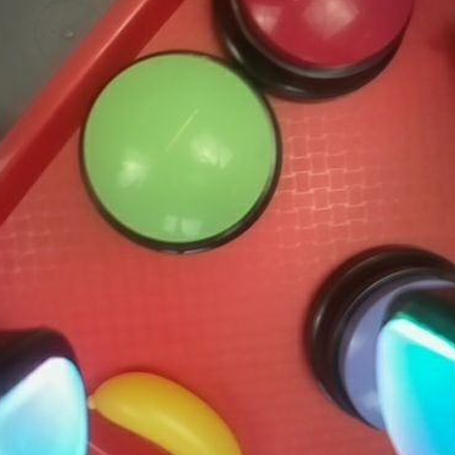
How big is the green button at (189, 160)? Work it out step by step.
Actual span ~ 7.4 cm
Endpoints: (106, 86), (255, 219)
Span in pixels = sqrt((255 - 106)**2 + (219 - 86)**2) = 200 px
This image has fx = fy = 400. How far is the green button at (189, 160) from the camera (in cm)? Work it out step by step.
Distance = focal length * actual span / span in pixels = 400 * 7.4 / 200 = 14.8 cm
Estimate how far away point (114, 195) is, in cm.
14.6
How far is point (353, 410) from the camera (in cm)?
17.1
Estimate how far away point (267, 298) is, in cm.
18.6
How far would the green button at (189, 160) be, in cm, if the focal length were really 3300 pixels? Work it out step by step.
Distance = focal length * actual span / span in pixels = 3300 * 7.4 / 200 = 122.1 cm
